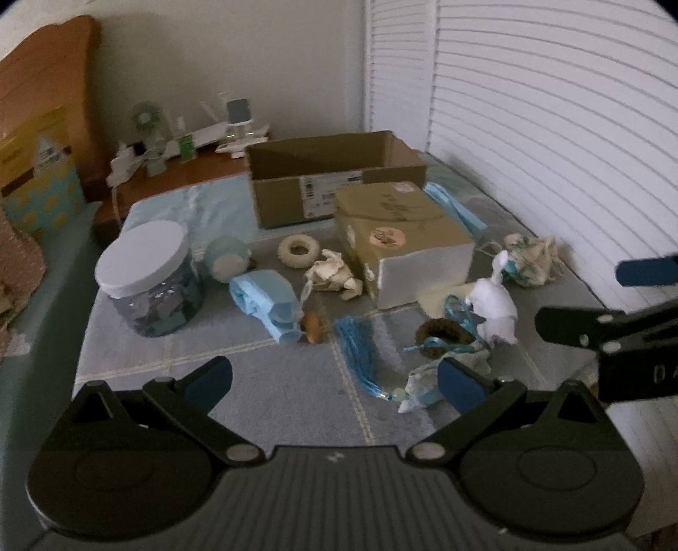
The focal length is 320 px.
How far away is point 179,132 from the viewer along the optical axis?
0.710 m

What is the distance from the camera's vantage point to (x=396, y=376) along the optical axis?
0.768 feet

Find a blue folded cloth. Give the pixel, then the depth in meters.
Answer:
(265, 297), 0.246 meters

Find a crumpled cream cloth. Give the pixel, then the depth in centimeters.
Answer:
(335, 276), 28.5 centimeters

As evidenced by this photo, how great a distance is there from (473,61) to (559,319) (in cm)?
49.0

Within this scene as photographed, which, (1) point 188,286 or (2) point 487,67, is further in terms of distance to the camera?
(2) point 487,67

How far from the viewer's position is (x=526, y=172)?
379mm

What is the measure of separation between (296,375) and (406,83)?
0.753 m

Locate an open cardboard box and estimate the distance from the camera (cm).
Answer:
[335,178], 35.9 cm

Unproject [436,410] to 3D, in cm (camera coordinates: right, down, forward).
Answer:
(7.3, 9.3, 21.1)

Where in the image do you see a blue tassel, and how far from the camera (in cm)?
(358,356), 24.5 cm

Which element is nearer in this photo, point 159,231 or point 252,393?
point 252,393

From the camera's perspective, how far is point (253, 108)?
35.26 inches

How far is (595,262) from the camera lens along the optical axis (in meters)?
0.291

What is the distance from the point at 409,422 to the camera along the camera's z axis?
20.5 centimetres

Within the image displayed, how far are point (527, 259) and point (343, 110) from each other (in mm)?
927

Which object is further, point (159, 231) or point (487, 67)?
point (487, 67)

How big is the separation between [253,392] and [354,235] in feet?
0.541

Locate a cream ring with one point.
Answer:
(299, 251)

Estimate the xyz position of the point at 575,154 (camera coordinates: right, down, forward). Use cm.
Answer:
(29.3, -15.9, 28.2)

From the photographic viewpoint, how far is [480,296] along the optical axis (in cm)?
25.4

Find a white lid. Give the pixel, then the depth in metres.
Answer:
[148, 280], 0.228 metres

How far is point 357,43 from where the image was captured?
81.1cm
